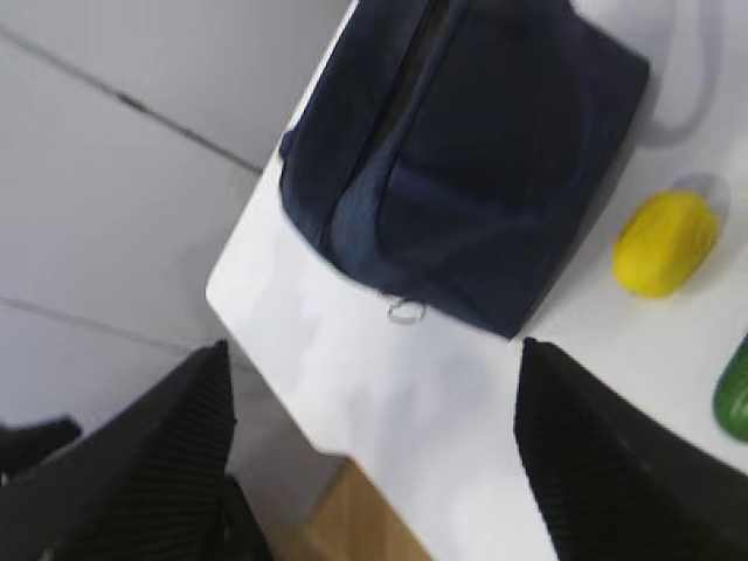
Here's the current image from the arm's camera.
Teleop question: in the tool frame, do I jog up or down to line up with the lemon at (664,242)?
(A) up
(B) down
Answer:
B
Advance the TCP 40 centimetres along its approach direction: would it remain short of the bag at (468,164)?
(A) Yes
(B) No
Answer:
B
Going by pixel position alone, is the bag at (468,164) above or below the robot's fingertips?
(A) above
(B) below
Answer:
A
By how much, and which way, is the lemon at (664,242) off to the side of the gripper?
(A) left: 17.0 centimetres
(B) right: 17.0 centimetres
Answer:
B
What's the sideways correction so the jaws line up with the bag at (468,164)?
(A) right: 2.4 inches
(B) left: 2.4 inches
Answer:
A
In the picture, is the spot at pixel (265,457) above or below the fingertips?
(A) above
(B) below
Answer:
B
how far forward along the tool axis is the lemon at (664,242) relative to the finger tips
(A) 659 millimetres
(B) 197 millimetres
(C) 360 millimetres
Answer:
B
